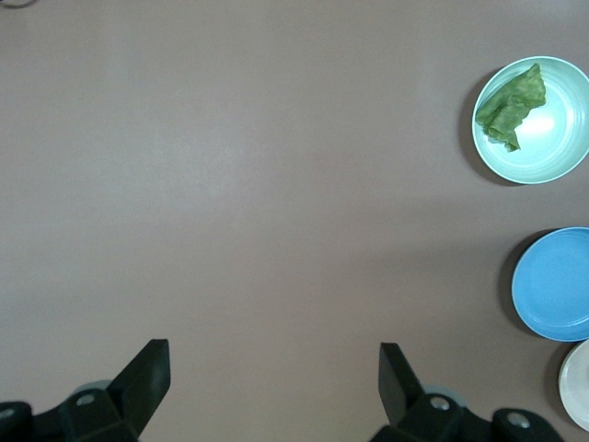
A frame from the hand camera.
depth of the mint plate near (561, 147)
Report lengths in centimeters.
59.2 cm.

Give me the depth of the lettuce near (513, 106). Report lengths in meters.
0.579 m.

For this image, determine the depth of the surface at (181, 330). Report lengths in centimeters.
65.8 cm.

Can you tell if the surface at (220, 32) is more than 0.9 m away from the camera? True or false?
False.

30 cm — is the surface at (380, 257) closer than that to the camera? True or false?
False.

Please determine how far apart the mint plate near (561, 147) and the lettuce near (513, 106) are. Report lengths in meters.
0.110 m.

